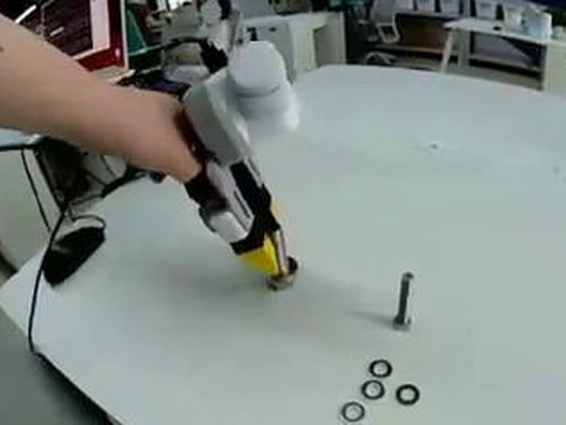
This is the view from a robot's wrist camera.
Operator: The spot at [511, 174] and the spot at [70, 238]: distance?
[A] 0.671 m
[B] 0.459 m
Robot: [A] 0.671 m
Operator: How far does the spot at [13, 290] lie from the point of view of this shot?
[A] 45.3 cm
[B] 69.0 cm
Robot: [A] 45.3 cm
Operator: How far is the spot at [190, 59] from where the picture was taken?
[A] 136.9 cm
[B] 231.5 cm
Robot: [B] 231.5 cm
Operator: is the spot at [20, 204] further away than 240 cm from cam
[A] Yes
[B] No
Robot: [B] No
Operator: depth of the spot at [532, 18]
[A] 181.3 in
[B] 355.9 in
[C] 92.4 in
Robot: [C] 92.4 in
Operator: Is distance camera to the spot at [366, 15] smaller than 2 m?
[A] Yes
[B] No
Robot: [B] No
